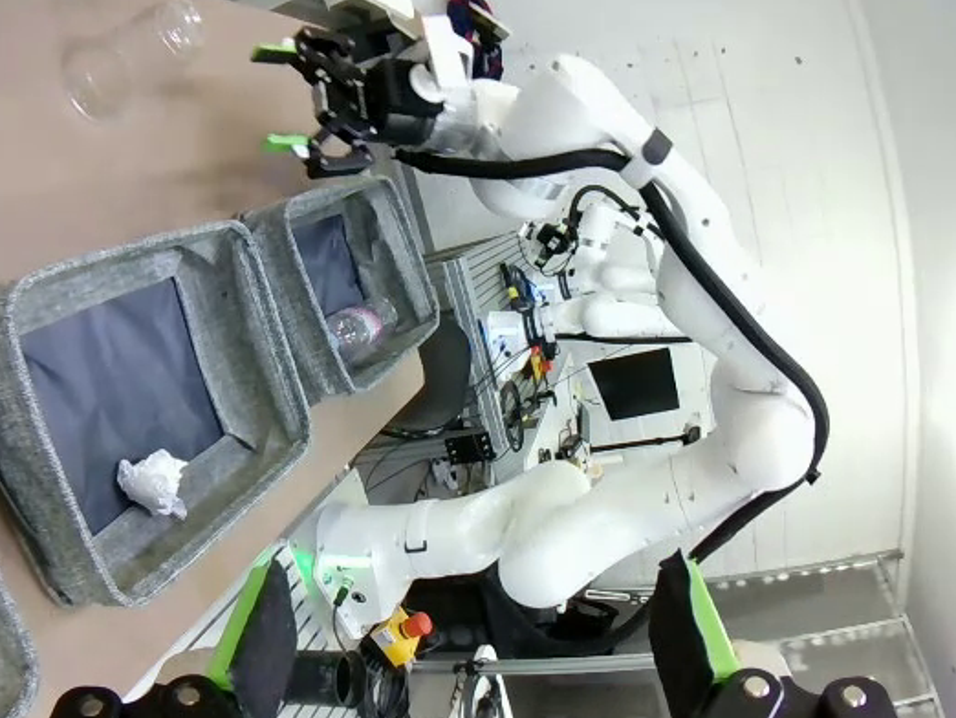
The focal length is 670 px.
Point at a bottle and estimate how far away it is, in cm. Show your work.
Pixel: (358, 328)
Opposite edges: (354, 306), (375, 348)
Apparent size = √((375 − 354)² + (348 − 306)²) = 47 px
Real size ≈ 5.9 cm
Distance from the camera = focal length × real size / apparent size = 670 × 5.9 / 47 = 84.1 cm
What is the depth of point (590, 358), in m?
2.764
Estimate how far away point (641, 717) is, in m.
3.090
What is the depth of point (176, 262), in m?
0.552
